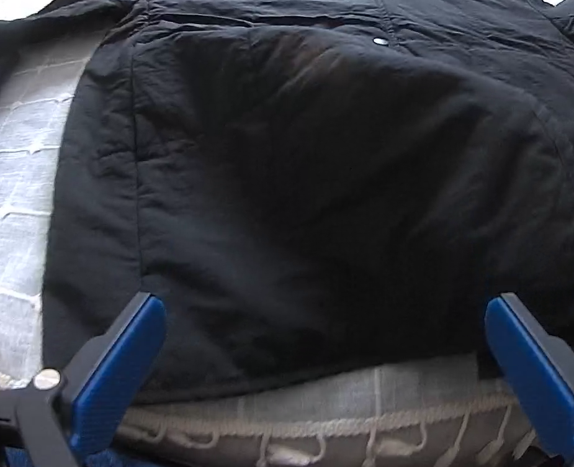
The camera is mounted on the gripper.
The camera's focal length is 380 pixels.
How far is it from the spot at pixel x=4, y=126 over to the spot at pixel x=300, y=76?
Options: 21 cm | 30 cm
30 cm
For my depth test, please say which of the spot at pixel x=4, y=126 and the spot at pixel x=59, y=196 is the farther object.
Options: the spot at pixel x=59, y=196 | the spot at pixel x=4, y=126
the spot at pixel x=4, y=126
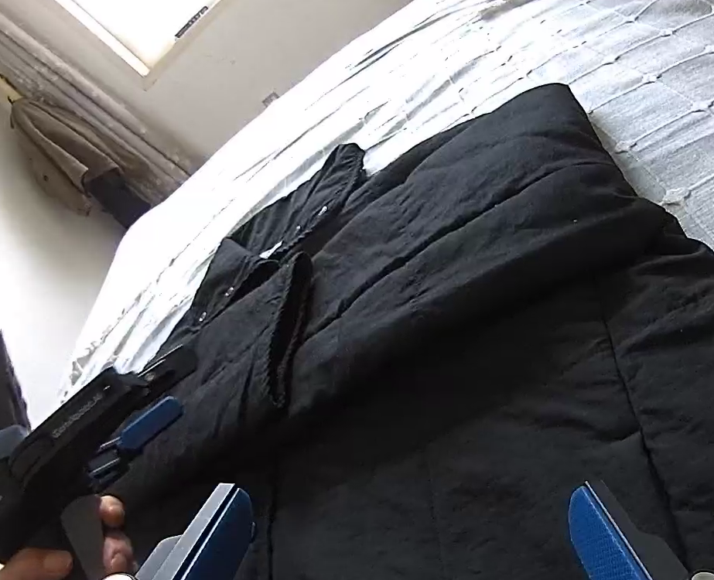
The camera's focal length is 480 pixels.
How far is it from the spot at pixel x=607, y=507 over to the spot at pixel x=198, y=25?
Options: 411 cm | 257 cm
257 cm
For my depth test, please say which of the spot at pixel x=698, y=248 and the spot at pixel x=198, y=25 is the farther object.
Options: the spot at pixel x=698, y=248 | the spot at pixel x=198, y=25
the spot at pixel x=198, y=25
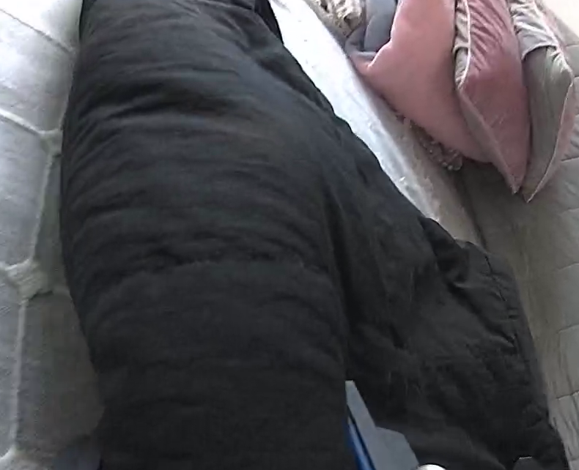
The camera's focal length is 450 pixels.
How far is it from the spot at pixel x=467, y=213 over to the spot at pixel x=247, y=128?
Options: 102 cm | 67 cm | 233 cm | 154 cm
102 cm
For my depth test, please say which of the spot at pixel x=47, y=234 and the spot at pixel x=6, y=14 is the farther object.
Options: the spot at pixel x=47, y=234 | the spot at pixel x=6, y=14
the spot at pixel x=6, y=14
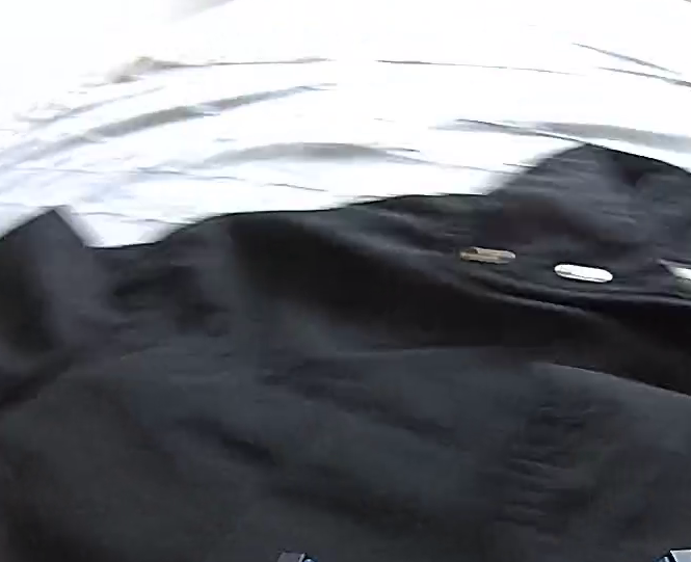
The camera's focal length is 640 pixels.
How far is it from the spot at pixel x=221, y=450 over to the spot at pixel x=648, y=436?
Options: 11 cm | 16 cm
16 cm
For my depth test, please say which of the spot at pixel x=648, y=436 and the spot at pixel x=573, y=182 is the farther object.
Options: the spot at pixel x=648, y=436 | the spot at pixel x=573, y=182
the spot at pixel x=573, y=182
